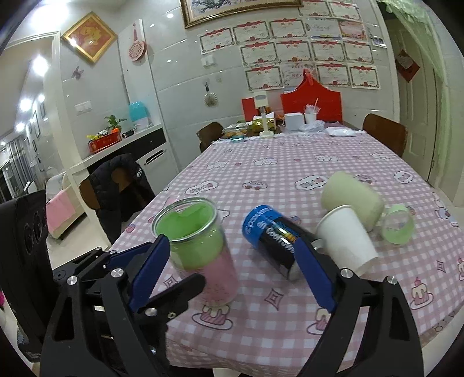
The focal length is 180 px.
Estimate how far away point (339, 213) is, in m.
0.208
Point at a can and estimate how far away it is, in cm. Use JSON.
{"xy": [271, 233], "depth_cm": 22.0}
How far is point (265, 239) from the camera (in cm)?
22.3
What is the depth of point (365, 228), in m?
0.221
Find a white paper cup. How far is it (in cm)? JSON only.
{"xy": [348, 245], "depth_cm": 17.7}
